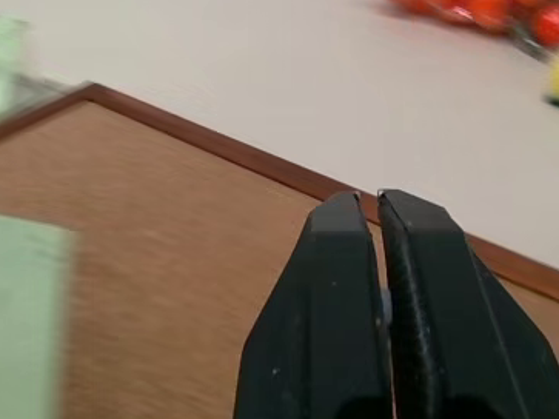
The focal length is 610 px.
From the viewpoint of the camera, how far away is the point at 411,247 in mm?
76

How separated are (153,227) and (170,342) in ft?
0.242

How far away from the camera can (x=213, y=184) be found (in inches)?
13.02

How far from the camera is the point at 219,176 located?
337 mm

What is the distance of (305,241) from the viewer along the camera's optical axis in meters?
0.081

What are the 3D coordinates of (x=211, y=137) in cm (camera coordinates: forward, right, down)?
(36.6, -4.1, -4.4)

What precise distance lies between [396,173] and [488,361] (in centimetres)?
29.5

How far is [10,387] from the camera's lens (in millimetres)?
128

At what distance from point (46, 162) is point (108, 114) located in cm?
6.0

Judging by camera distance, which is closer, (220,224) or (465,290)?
(465,290)

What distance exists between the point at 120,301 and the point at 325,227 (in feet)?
0.663

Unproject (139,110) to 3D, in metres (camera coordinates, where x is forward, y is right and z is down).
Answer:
(0.396, -0.091, -0.065)

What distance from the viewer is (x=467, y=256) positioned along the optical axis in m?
0.075

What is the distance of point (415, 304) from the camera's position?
2.76 inches

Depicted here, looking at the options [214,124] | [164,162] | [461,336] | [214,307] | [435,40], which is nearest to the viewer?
[461,336]

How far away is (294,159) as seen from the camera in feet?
1.204

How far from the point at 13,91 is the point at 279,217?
0.799ft

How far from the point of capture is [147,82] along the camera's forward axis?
18.01 inches

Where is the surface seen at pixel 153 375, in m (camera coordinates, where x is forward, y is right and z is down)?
(0.237, -0.047, 0.062)

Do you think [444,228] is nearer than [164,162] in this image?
Yes

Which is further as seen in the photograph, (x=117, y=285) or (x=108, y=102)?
(x=108, y=102)

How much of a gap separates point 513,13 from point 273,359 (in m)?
0.481

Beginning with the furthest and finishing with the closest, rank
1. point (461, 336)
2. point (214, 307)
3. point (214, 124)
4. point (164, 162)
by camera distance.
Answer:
1. point (214, 124)
2. point (164, 162)
3. point (214, 307)
4. point (461, 336)
